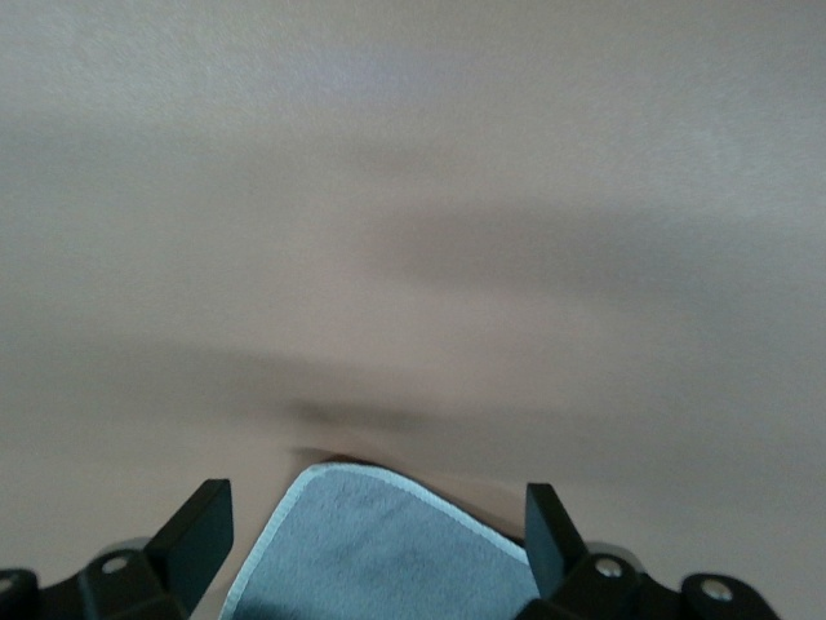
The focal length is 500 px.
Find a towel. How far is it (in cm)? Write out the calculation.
Pixel: (359, 543)
Opposite edges: (257, 541), (510, 541)
Span in pixels = 510 − 257 = 253 px
Real span ≈ 12.0 cm
Distance = focal length × real span ÷ span in pixels = 500 × 12.0 ÷ 253 = 23.7 cm
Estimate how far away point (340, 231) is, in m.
0.195
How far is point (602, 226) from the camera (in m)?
0.195
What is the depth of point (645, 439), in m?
0.223
